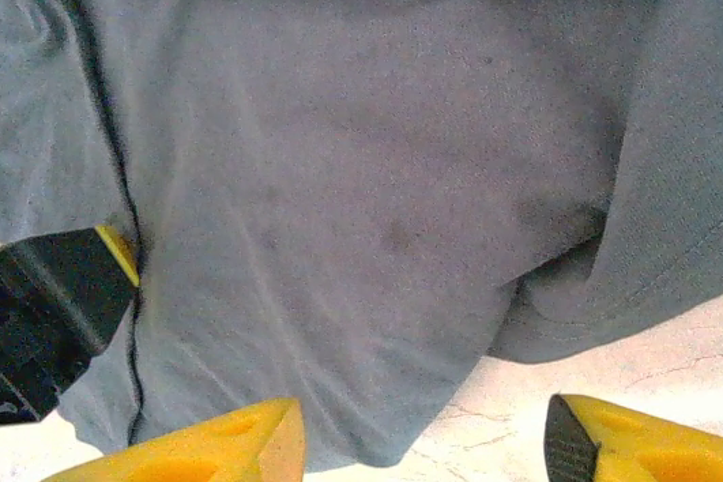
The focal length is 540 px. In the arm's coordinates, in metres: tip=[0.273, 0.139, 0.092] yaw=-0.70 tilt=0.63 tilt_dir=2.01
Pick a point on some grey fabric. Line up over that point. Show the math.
Grey fabric: pixel (375, 187)
Going straight down, the gripper lands at: (562, 301)
Gap right in the picture ≈ -0.066 m
Gap up in the picture ≈ 0.028 m
Picture right, in the arm's axes = (cos(yaw), sin(yaw)) = (cos(-0.70), sin(-0.70)) = (0.765, -0.644)
Picture up, in the arm's axes = (-sin(yaw), cos(yaw)) = (0.644, 0.765)
Move = gap right × picture right + gap up × picture up = -0.066 × (0.765, -0.644) + 0.028 × (0.644, 0.765) = (-0.032, 0.064) m
New position = tip + move = (0.273, 0.139) + (-0.032, 0.064) = (0.241, 0.203) m
Length of the move = √((-0.032)² + 0.064²) = 0.072 m
Lined up already (within 0.02 m)? 0.072 ≥ 0.02, so no
